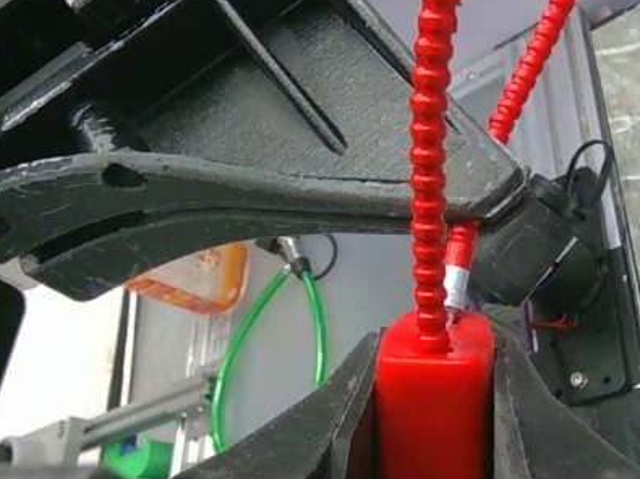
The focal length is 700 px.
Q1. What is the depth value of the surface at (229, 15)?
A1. 16 cm

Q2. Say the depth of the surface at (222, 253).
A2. 87 cm

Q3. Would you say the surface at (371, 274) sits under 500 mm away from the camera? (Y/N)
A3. N

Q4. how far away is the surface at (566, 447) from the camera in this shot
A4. 8 cm

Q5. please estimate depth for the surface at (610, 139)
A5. 58 cm

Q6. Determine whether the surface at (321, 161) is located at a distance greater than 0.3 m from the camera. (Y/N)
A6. N

